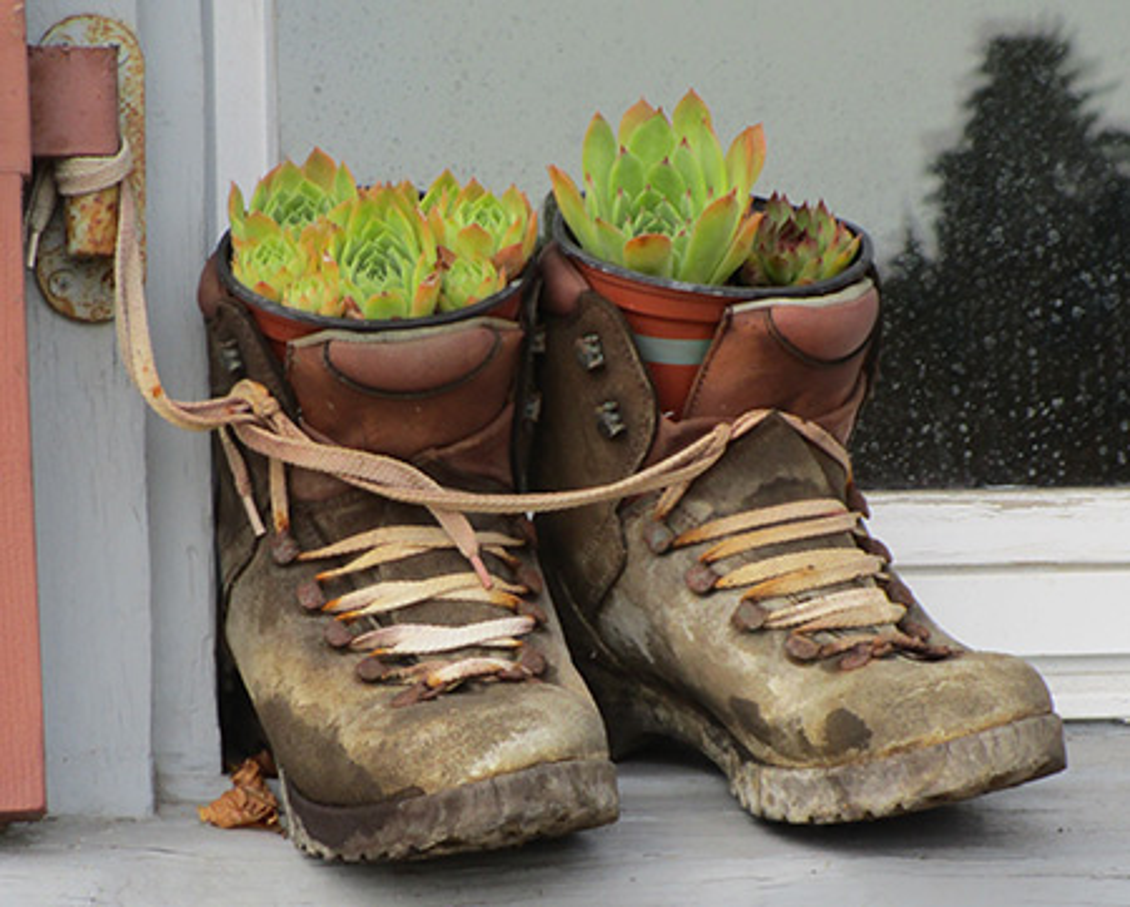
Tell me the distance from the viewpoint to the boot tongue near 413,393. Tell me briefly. About 98.5 centimetres from the camera.
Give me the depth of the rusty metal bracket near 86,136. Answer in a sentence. The rusty metal bracket near 86,136 sits about 98.9 centimetres away.
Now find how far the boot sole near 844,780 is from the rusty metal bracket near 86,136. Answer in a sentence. The distance is about 35.4 centimetres.
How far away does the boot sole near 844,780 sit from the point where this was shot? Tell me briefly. About 94.9 centimetres.
